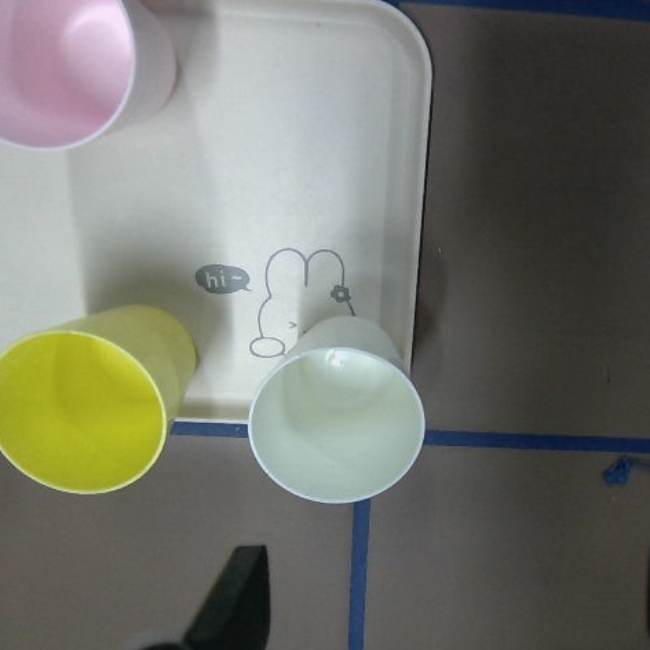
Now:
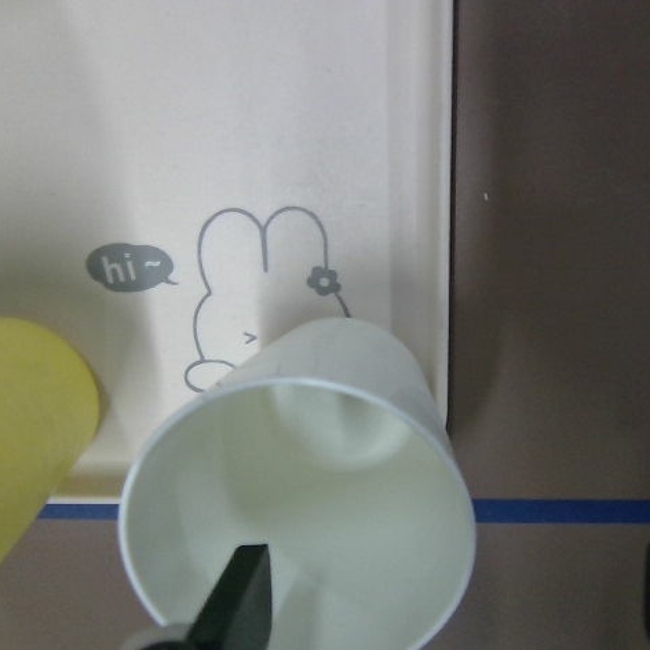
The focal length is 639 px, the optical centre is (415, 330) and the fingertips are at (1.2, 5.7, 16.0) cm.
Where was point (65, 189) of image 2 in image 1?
[187, 230]
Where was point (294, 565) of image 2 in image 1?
[321, 454]
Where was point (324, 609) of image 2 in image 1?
[340, 473]
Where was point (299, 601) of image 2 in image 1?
[326, 469]
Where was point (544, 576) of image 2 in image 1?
[464, 479]
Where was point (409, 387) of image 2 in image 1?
[390, 356]
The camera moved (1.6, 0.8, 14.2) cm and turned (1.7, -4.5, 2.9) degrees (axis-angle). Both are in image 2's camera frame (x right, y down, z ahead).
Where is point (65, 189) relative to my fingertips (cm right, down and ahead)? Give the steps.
Match in image 1: (187, 230)
Lens distortion: small
With the camera's turn undone = (187, 230) rotated by (-1.7, 4.5, -2.9) degrees = (239, 262)
Parallax in x = 239 - 65 = 174 px
Pixels from centre = 239 - 415 = -176 px
Depth = (focal length · move right - pixels from centre · move ahead) / parallax = (639 · 1.6 - (-176) · 14.2) / 174 = (1022.4 - (-2499.2)) / 174 = 3521.6 / 174 = 20.2 cm
Right of the camera = (x - centre x) · depth / focal length = (65 - 415) · 20.2 / 639 = -11.1 cm
Down from the camera = (y - centre y) · depth / focal length = (189 - 330) · 20.2 / 639 = -4.5 cm
Offset = (right, down, depth) - fingertips = (-11.1, -4.5, 20.2) - (1.2, 5.7, 16.0) = (-12.3, -10.2, 4.2) cm
Would the fingertips close on that exact spot? no
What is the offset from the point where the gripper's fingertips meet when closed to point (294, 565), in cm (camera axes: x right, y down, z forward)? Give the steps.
Match in image 1: (321, 454)
Lens distortion: small
With the camera's turn undone = (321, 454) rotated by (-1.7, 4.5, -2.9) degrees = (378, 476)
Parallax in y = 476 - 565 = -89 px
Pixels from centre = 476 - 330 = 146 px
Depth = (focal length · move down - pixels from centre · move ahead) / parallax = (639 · 0.8 - 146 · 14.2) / (-89) = (511.2 - 2073.2) / (-89) = -1562 / (-89) = 17.6 cm
Right of the camera = (x - centre x) · depth / focal length = (294 - 415) · 17.6 / 639 = -3.3 cm
Down from the camera = (y - centre y) · depth / focal length = (565 - 330) · 17.6 / 639 = 6.5 cm
Offset = (right, down, depth) - fingertips = (-3.3, 6.5, 17.6) - (1.2, 5.7, 16.0) = (-4.5, 0.8, 1.6) cm
Would the fingertips close on that exact spot? maybe
